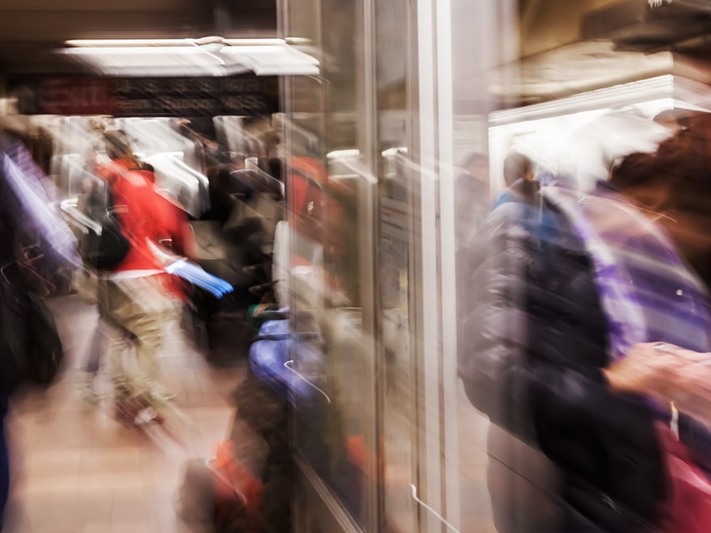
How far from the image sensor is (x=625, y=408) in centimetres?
195

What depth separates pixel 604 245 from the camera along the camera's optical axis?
1.97 metres

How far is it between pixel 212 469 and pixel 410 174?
2204 millimetres

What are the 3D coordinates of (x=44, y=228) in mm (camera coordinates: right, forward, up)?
(-982, 3647, 121)

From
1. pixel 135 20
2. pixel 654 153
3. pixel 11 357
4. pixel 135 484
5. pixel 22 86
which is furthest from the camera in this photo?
pixel 22 86

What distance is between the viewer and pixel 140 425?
21.3 ft

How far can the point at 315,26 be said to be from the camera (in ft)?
10.1

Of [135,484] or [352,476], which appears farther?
[135,484]

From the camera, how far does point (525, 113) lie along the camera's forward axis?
2662mm

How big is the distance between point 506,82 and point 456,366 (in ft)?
1.61

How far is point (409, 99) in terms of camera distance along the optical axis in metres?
2.11

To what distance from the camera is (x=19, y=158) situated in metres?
3.76

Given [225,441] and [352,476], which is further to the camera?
[225,441]

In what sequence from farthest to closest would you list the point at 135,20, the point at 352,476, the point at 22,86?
the point at 22,86
the point at 135,20
the point at 352,476

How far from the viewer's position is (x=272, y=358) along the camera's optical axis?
12.3ft

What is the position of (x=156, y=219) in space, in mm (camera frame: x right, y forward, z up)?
(-1171, 6812, 277)

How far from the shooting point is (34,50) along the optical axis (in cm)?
1089

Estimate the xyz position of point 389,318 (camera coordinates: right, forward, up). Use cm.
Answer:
(7, 242, -11)

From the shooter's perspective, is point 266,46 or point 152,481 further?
point 266,46

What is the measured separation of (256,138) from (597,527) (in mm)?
10380

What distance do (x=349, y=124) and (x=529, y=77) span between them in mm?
1987

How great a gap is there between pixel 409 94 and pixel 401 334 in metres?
0.50

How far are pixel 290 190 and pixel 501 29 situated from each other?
1.91 m
